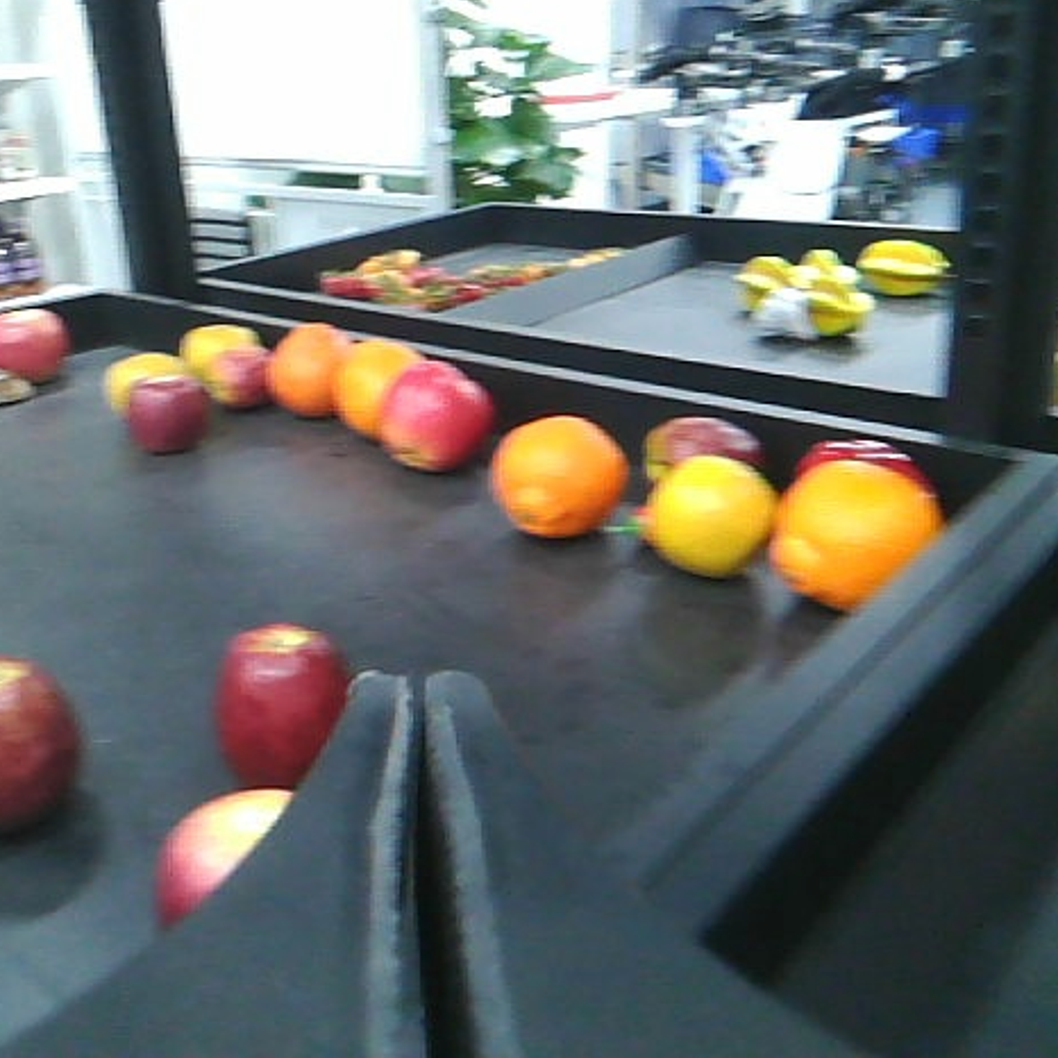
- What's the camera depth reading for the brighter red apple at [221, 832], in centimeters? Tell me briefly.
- Depth: 43.7 centimetres.
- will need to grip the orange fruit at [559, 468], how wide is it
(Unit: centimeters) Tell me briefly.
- 10.0 centimetres or so.
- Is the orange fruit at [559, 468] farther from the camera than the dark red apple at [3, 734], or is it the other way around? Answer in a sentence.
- It's the orange fruit.
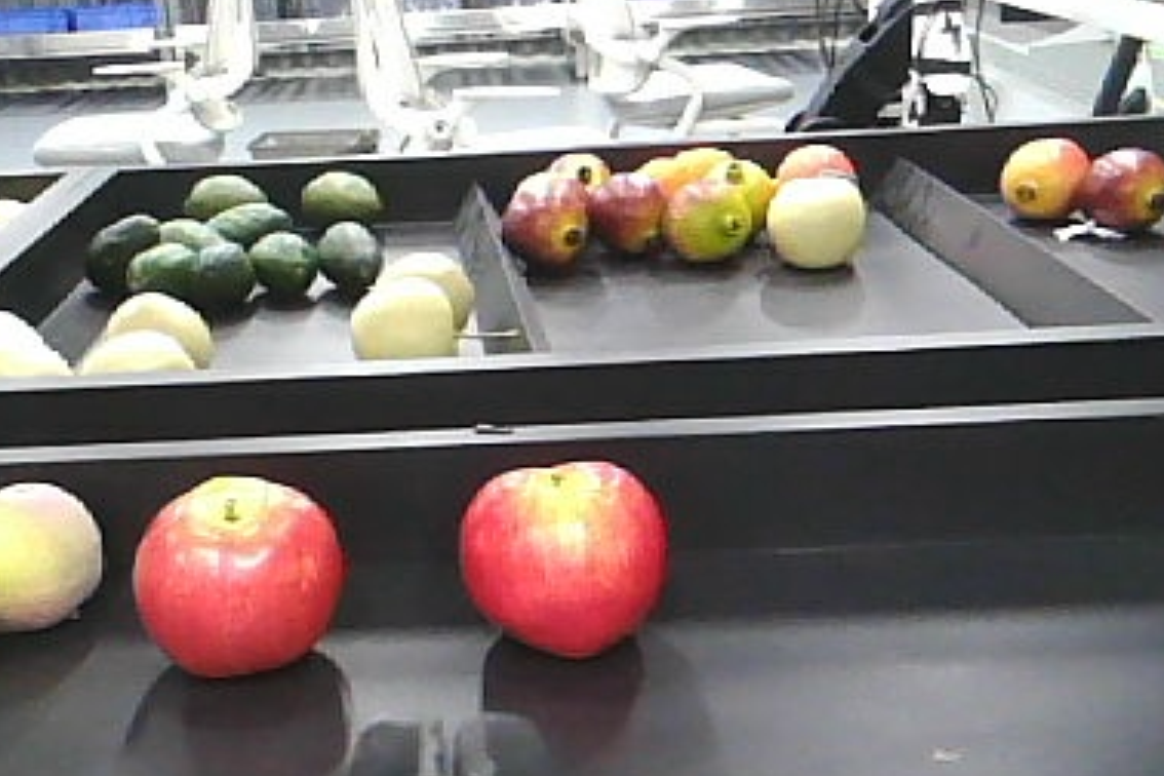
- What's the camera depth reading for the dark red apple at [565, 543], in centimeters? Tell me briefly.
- Depth: 69.2 centimetres.
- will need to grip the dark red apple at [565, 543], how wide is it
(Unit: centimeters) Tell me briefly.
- 9.7 centimetres or so.
